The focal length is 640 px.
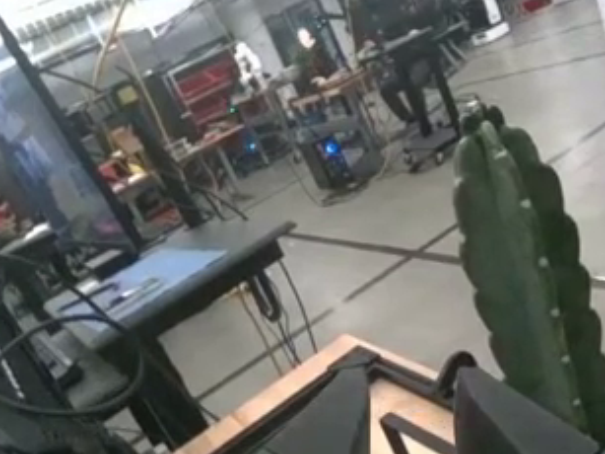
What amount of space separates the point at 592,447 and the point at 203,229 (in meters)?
1.53

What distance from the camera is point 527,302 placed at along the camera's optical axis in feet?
1.19

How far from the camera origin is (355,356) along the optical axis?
0.93 meters

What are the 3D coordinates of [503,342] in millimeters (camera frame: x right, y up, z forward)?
(126, -72, 387)

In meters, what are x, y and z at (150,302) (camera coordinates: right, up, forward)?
(-0.277, -0.142, 1.190)

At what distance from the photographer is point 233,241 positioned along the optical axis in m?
1.35

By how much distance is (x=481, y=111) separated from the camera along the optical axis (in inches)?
14.19

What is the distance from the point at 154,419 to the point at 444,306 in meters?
2.02

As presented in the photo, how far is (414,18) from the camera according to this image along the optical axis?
5234 mm

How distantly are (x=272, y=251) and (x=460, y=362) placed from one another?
621 millimetres

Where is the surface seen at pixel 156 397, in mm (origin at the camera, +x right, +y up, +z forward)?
(-261, -308, 1148)

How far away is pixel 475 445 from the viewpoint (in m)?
0.09

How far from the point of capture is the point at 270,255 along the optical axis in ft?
4.30

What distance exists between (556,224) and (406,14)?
5221mm

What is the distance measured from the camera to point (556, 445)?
0.233 ft

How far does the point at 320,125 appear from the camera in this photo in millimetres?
5374

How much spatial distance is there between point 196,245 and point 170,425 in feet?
1.44
